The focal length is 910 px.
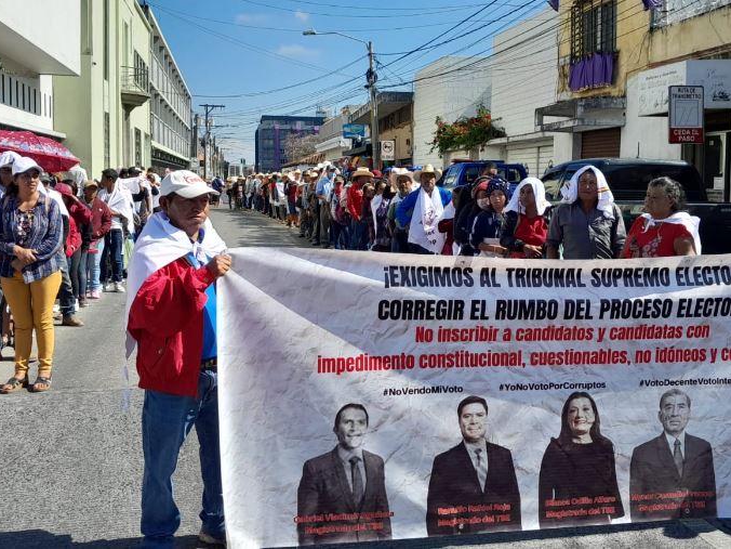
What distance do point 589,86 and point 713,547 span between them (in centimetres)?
2323

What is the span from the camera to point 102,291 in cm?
1443

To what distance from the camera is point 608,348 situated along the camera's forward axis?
442cm

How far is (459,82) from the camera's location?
1791 inches

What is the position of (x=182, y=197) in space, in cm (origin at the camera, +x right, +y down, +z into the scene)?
(-79, -33, 394)

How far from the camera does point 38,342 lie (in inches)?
305

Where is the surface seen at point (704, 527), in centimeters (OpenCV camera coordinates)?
(174, 130, 467)

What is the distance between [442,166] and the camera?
4506cm

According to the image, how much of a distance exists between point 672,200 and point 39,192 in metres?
5.05

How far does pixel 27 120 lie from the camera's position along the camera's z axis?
96.2ft

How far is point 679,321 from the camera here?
14.7 ft

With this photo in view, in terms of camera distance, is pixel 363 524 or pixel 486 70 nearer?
pixel 363 524

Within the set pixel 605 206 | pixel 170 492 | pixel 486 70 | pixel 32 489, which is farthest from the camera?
pixel 486 70

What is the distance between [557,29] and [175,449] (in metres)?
28.0

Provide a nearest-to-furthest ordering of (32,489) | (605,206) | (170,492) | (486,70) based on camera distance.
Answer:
(170,492)
(32,489)
(605,206)
(486,70)

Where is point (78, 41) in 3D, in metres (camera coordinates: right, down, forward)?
(-9.57, -7.75, 30.39)

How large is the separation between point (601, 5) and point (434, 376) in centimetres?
2367

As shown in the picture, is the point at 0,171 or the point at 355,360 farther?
the point at 0,171

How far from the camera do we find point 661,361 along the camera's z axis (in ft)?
14.6

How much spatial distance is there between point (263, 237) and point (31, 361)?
17.2 meters

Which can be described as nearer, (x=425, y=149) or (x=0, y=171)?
(x=0, y=171)

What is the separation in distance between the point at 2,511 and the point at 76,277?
7.84 metres

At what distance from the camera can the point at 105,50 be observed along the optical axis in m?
39.0
